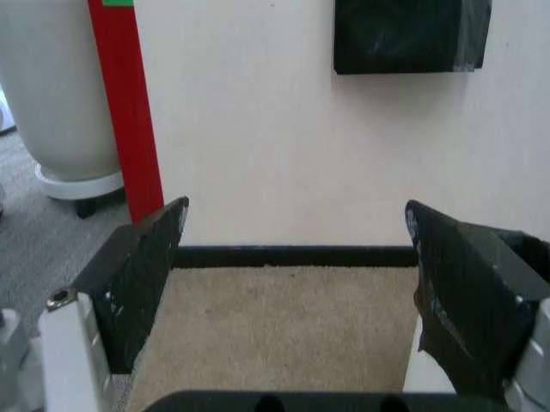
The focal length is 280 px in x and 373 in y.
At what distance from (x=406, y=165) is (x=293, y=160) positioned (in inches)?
10.97

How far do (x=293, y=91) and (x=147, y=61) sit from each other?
31.9 centimetres

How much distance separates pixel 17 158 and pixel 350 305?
1.568m

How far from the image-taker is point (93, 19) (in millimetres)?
682

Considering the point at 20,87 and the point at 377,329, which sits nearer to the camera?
the point at 377,329

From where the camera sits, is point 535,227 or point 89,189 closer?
point 535,227

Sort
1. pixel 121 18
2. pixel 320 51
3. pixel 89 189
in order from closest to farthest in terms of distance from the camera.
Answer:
pixel 320 51, pixel 121 18, pixel 89 189

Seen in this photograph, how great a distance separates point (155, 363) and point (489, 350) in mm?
633

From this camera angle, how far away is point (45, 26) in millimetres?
716

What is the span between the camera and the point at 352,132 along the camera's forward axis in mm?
652

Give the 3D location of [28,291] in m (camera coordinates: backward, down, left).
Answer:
(-0.720, 0.164, 0.646)

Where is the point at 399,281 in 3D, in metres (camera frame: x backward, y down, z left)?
(-0.757, 0.150, -0.342)

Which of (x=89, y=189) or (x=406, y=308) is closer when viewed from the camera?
(x=406, y=308)

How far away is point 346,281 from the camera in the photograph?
0.756 meters

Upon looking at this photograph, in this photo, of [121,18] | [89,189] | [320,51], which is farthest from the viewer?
[89,189]

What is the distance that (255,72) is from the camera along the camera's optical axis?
59.8cm

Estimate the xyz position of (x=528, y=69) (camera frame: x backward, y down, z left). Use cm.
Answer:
(-58.3, -22.1, -53.8)

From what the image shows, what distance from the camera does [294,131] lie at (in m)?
0.650

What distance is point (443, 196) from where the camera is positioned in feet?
2.327

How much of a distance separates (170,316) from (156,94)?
393 mm

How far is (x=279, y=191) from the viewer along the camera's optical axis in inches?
28.00

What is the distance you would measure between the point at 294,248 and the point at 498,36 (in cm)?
57.1

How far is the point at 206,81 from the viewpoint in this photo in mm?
606
